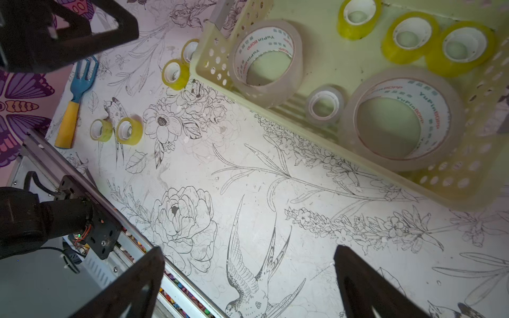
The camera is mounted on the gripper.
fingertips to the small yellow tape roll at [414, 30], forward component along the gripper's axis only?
0.192 meters
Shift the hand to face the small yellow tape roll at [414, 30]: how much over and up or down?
0.195 meters to the right, 0.118 meters up
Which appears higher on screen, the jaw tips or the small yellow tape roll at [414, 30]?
the small yellow tape roll at [414, 30]
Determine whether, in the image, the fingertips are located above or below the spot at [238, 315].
above
